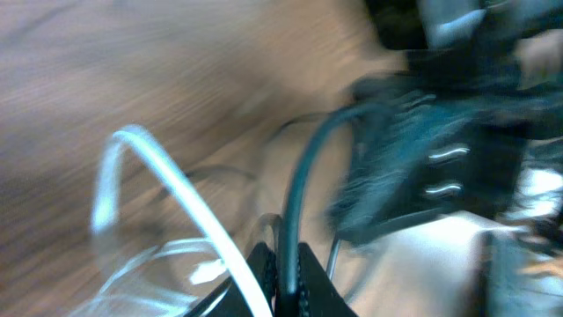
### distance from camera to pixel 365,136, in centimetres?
Approximately 13.5 centimetres.

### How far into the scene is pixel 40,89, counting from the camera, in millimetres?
Approximately 281 millimetres.

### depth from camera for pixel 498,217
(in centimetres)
Approximately 14.0 centimetres.

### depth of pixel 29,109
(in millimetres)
Approximately 268 millimetres.

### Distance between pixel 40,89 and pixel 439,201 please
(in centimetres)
Approximately 36.0 centimetres.

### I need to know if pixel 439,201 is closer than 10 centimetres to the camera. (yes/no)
No.

